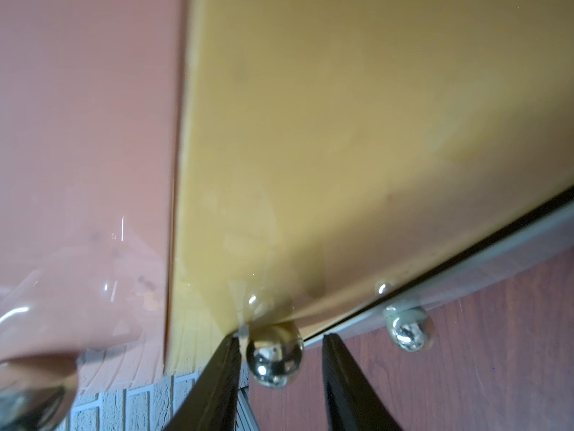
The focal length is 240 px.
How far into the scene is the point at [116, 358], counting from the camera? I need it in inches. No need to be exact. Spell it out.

Four inches

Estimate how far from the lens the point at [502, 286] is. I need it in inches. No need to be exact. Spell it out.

Six inches

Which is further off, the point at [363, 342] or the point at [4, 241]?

The point at [363, 342]

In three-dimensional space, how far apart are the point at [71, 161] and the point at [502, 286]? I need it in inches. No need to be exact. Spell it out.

Eight inches

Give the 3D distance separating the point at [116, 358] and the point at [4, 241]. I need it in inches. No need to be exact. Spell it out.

Three inches

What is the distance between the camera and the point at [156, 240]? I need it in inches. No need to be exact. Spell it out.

Two inches

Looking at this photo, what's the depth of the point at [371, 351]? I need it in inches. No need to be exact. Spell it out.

Nine inches

